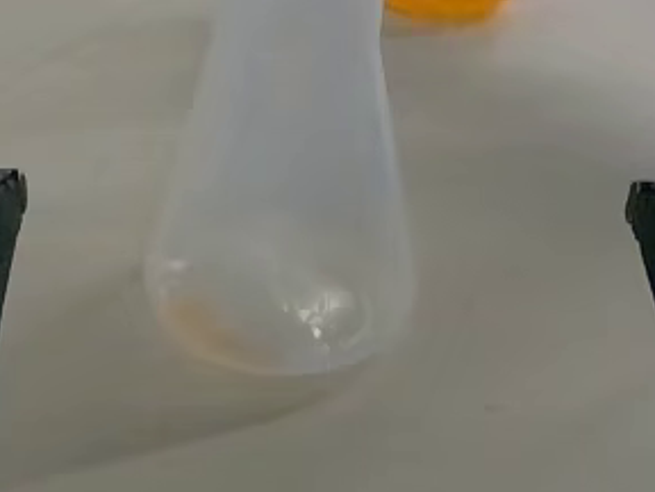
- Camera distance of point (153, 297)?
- 29.4 centimetres
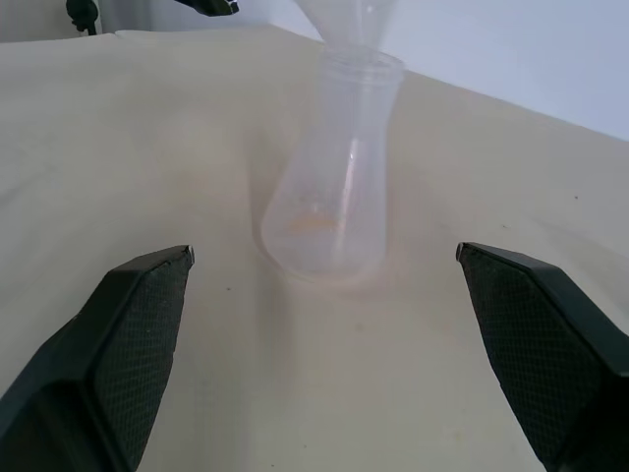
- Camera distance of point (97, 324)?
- 6.2 centimetres
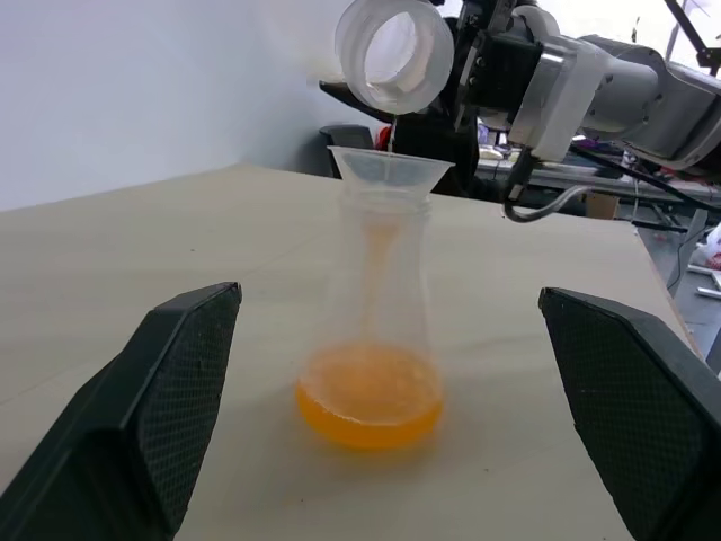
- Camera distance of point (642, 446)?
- 6.7 centimetres
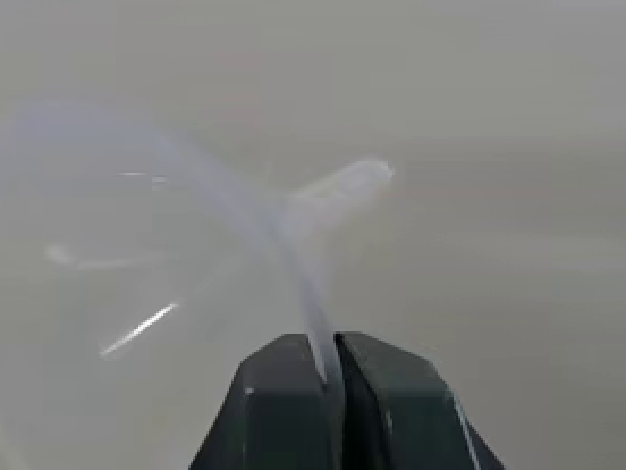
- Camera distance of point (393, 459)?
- 6.8 centimetres
